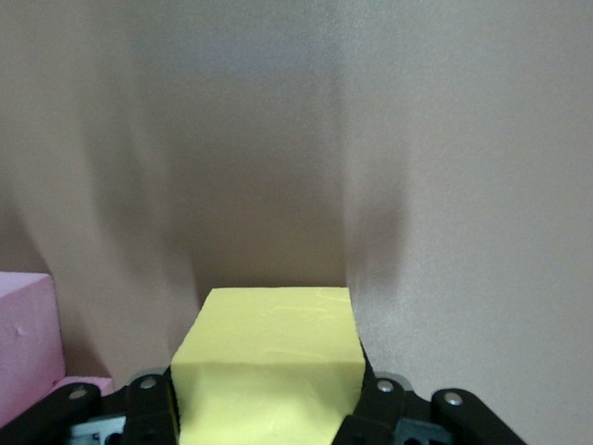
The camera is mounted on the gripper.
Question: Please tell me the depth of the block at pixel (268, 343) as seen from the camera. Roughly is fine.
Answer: 12 cm

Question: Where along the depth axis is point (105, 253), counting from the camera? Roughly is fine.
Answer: 18 cm

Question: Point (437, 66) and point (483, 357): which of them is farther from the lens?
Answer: Point (483, 357)

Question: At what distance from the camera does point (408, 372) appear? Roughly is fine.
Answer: 18 cm

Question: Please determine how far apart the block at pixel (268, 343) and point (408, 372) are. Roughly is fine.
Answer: 9 cm

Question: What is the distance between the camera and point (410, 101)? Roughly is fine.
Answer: 15 cm

